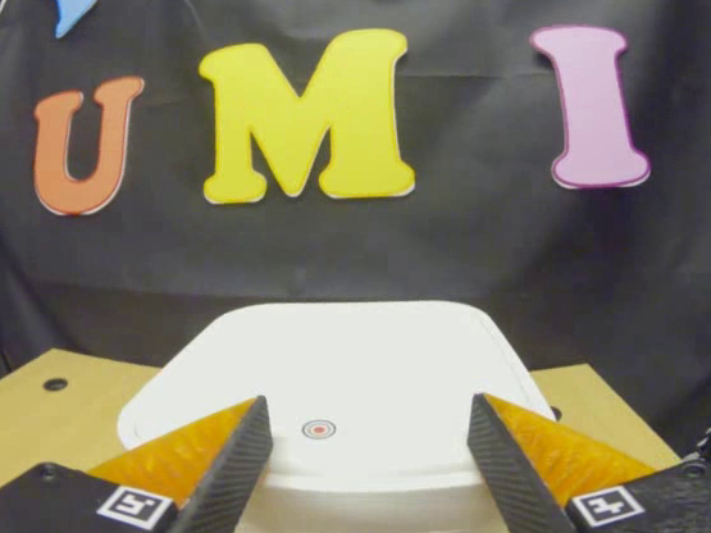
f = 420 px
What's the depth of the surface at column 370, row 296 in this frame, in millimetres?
659 millimetres

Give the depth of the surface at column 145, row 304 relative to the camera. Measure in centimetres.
70.1 centimetres

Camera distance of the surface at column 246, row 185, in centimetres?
64.7 centimetres

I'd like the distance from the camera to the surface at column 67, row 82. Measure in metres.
0.628 metres

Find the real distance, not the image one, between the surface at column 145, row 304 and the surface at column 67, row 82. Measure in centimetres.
57.1 centimetres

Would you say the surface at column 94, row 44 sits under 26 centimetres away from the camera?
No

